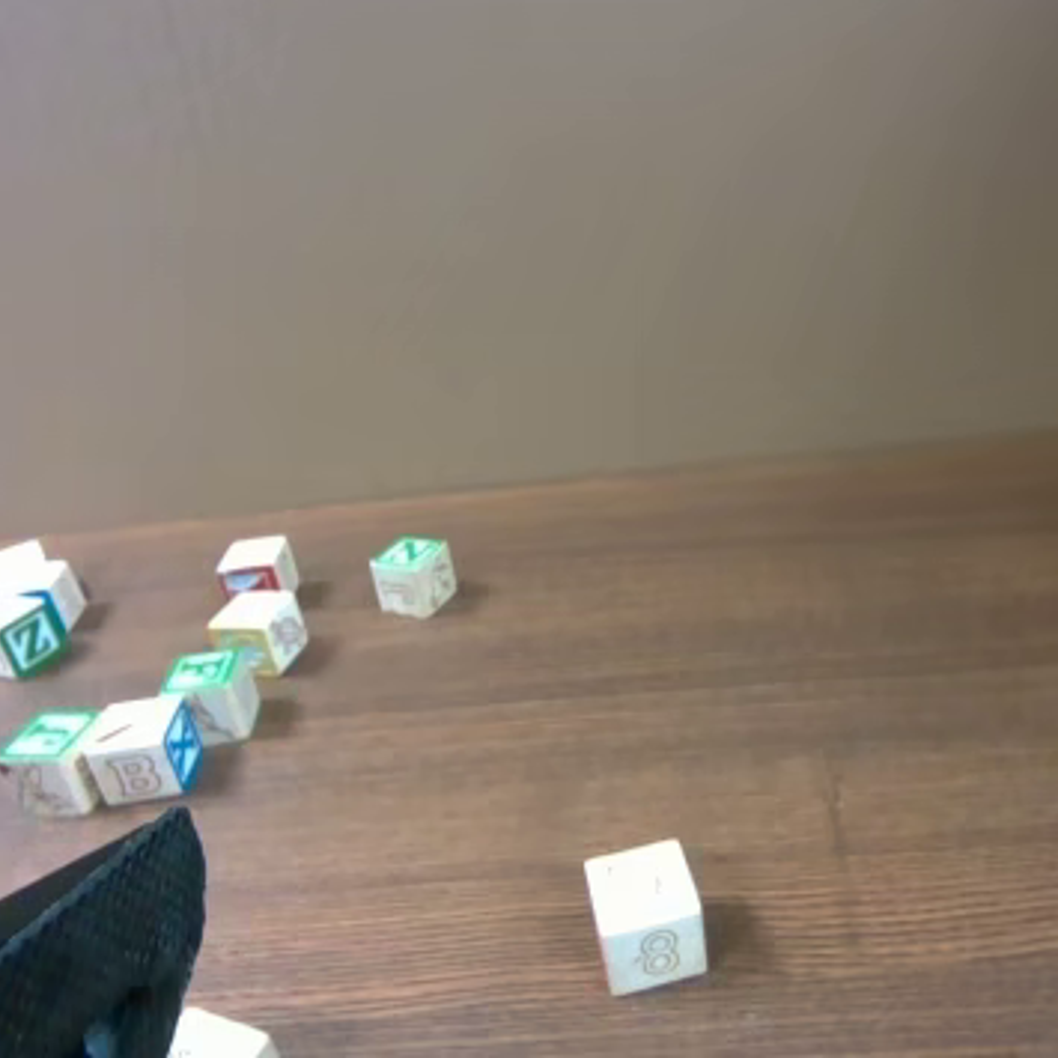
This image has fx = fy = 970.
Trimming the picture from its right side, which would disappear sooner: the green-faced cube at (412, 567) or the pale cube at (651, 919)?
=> the pale cube
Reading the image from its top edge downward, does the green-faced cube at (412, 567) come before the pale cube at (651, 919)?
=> yes
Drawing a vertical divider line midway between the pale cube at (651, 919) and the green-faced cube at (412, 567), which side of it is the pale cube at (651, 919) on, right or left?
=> right
